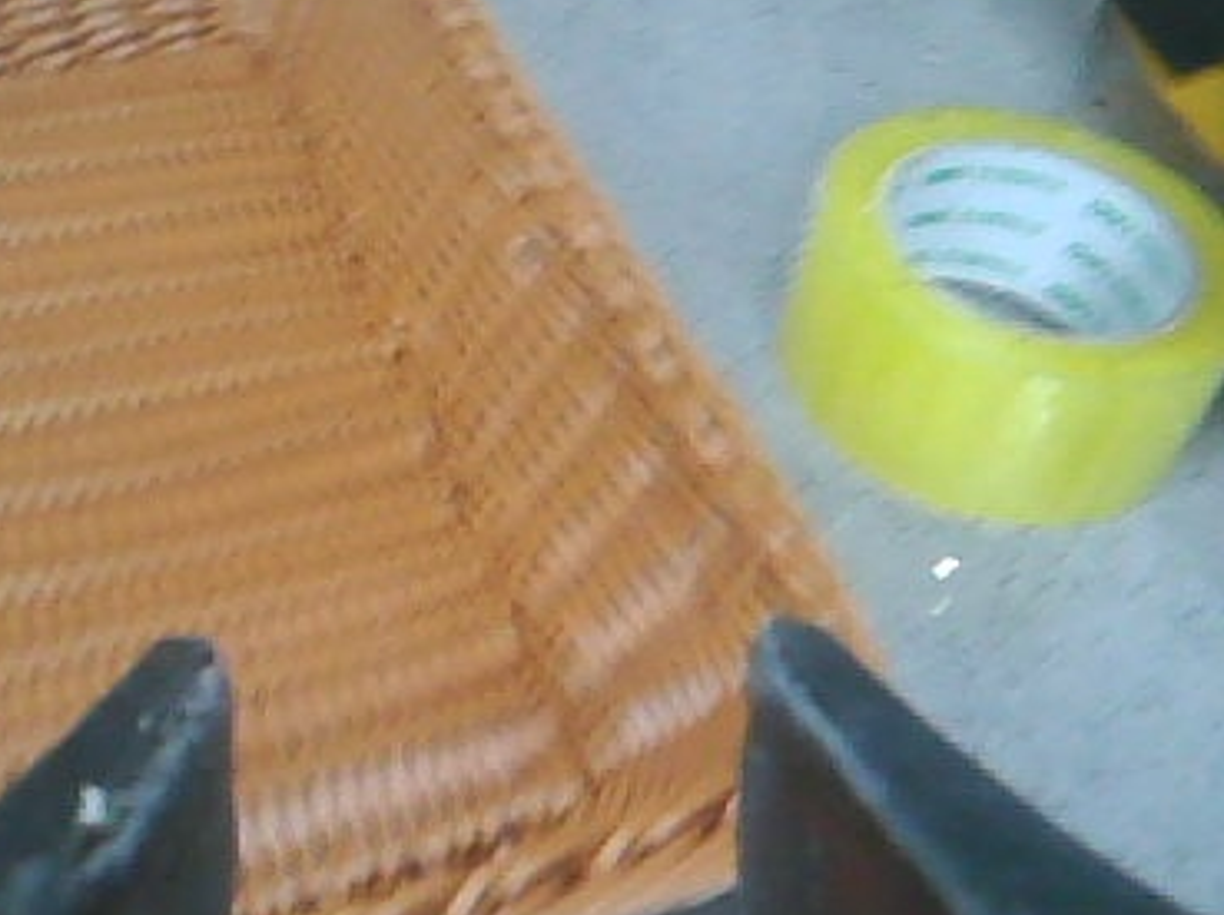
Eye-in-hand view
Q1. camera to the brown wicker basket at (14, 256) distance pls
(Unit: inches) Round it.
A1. Approximately 16 in.

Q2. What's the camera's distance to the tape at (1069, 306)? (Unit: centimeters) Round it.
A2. Approximately 46 cm.

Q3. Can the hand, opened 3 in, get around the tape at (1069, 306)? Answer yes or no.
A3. No.

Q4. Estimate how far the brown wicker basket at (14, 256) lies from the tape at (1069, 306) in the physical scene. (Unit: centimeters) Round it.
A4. Approximately 28 cm.

